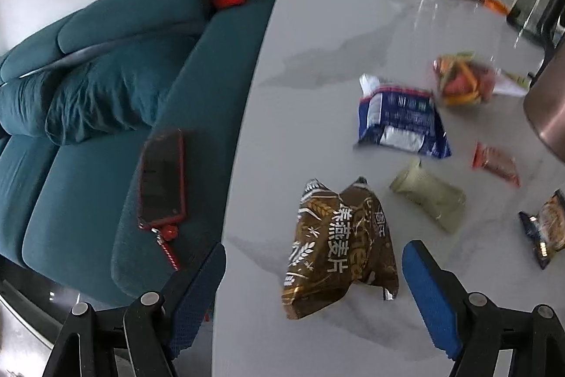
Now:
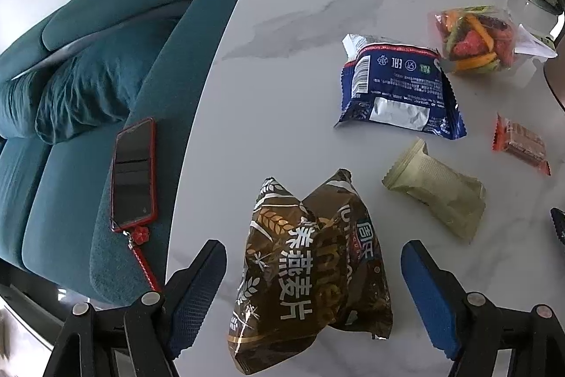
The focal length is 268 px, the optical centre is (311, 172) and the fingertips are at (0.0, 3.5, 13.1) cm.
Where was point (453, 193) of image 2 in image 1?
[440, 197]
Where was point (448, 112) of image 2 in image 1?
[438, 138]
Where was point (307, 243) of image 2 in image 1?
[348, 217]
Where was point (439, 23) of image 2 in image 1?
[435, 67]
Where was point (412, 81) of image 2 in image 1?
[412, 115]
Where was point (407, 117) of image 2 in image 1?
[407, 141]
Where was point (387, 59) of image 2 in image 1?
[394, 98]
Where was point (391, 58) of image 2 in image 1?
[397, 97]
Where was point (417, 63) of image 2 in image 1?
[417, 101]
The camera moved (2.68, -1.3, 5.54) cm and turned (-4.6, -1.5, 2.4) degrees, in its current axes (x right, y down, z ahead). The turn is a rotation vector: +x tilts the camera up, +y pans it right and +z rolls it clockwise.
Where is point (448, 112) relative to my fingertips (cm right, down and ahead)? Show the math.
Match in image 1: (438, 138)
Lens distortion: too large to triangulate
Depth by eye ≈ 15.8 cm
Right of the camera ≈ 9.1 cm
Down from the camera ≈ -4.0 cm
Offset = (right, down, depth) - fingertips = (9.1, -4.0, 15.8) - (0.0, 3.5, 13.1) = (9.1, -7.5, 2.7) cm
Between the fingers? no
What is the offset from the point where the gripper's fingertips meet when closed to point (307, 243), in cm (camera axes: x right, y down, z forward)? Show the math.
Match in image 1: (348, 217)
Lens distortion: small
Corrected for the turn = (348, 217) rotated by (4.6, 1.5, -2.4) degrees = (356, 194)
Disparity in x = 356 - 307 = 49 px
Pixels from centre = 356 - 311 = 45 px
Depth = (focal length * move right - pixels from centre * move ahead) / disparity = (268 * 2.68 - 45 * 5.54) / 49 = (718.24 - 249.3) / 49 = 468.94 / 49 = 9.6 cm
Right of the camera = (x - centre x) * depth / focal length = (307 - 311) * 9.6 / 268 = -0.1 cm
Down from the camera = (y - centre y) * depth / focal length = (243 - 172) * 9.6 / 268 = 2.5 cm
Offset = (right, down, depth) - fingertips = (-0.1, 2.5, 9.6) - (0.0, 3.5, 13.1) = (-0.1, -1.0, -3.5) cm
Between the fingers? maybe
